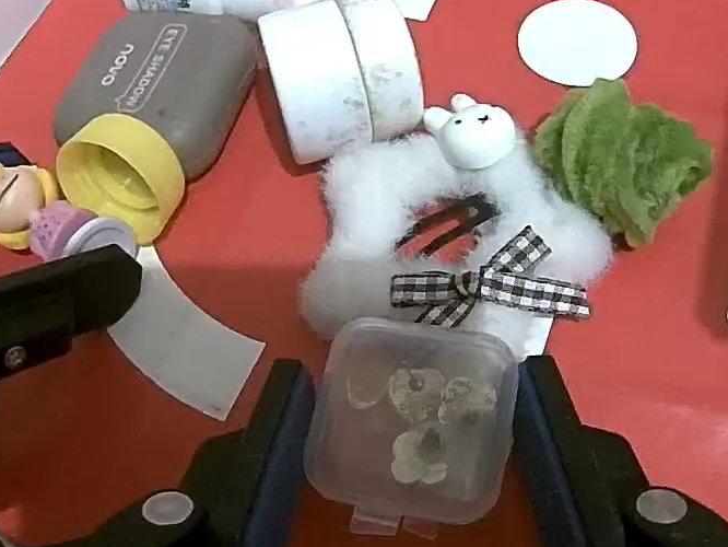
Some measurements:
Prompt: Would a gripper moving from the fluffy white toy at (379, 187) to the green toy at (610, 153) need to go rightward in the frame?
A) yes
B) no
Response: A)

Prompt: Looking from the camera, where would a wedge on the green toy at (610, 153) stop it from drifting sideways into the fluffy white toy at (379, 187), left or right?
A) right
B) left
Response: B)

